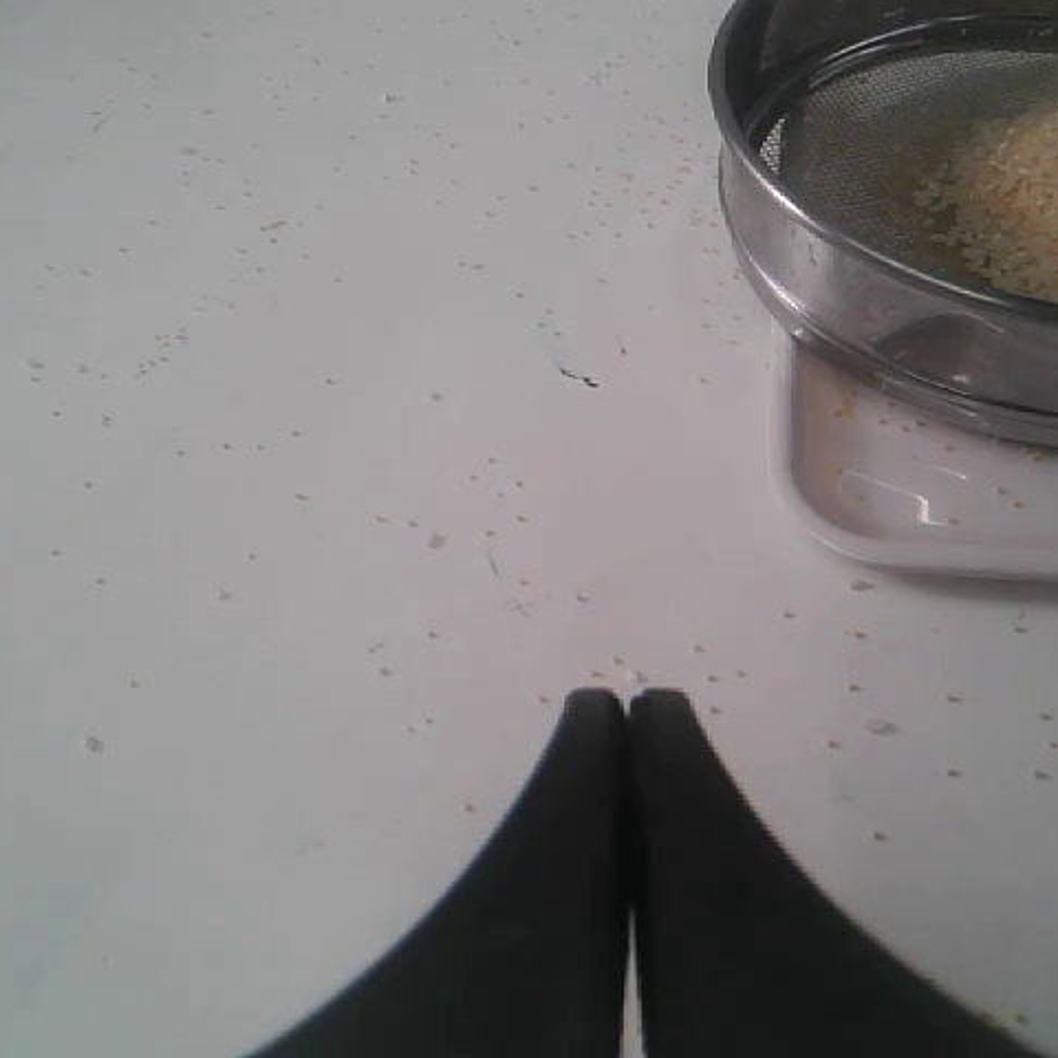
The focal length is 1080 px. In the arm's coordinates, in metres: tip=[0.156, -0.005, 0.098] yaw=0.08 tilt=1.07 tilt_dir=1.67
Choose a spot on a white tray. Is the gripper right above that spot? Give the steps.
White tray: pixel (900, 490)
Where the gripper would land: (646, 1041)
Gap right in the image ≈ 0.069 m
Gap up in the image ≈ 0.128 m
Image right, in the arm's axes = (cos(yaw), sin(yaw)) = (cos(0.08), sin(0.08)) = (0.997, 0.080)
Image up, in the arm's axes = (-sin(yaw), cos(yaw)) = (-0.080, 0.997)
Move = gap right × image right + gap up × image up = 0.069 × (0.997, 0.080) + 0.128 × (-0.080, 0.997) = (0.059, 0.133) m
Goal = tip + move = (0.156, -0.005) + (0.059, 0.133) = (0.215, 0.128) m
Length of the move = √(0.059² + 0.133²) = 0.145 m
Lined up (within 0.02 m)? 0.145 ≥ 0.02, so no
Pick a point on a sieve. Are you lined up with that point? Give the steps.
Sieve: pixel (845, 98)
Where the gripper would land: (646, 1041)
Gap right in the image ≈ 0.076 m
Gap up in the image ≈ 0.288 m
Image right, in the arm's axes = (cos(yaw), sin(yaw)) = (cos(0.08), sin(0.08)) = (0.997, 0.080)
Image up, in the arm's axes = (-sin(yaw), cos(yaw)) = (-0.080, 0.997)
Move = gap right × image right + gap up × image up = 0.076 × (0.997, 0.080) + 0.288 × (-0.080, 0.997) = (0.053, 0.293) m
Goal = tip + move = (0.156, -0.005) + (0.053, 0.293) = (0.209, 0.288) m
Length of the move = √(0.053² + 0.293²) = 0.298 m
Lined up (within 0.02 m)? 0.298 ≥ 0.02, so no
